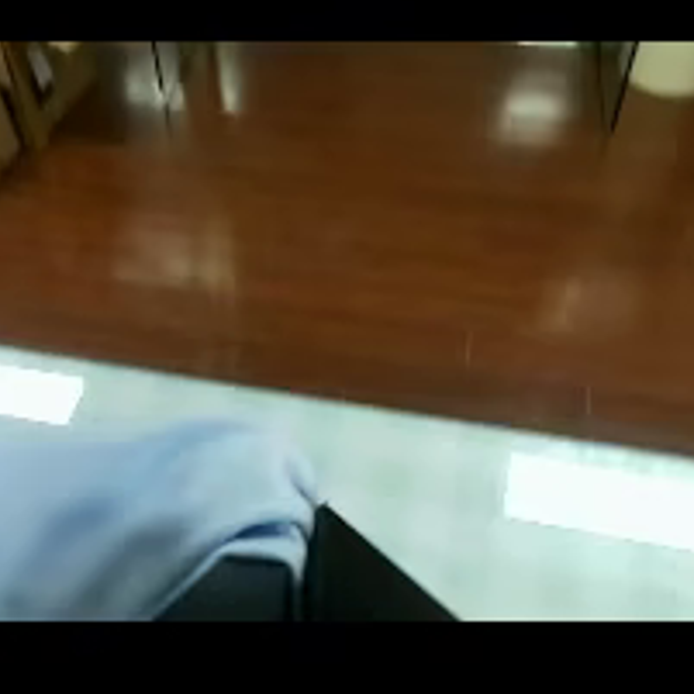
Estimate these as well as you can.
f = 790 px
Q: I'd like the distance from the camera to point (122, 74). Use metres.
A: About 2.524 metres from the camera.
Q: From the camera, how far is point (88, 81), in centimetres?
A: It's roughly 245.1 centimetres from the lens.
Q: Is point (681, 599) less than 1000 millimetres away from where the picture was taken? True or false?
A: True.
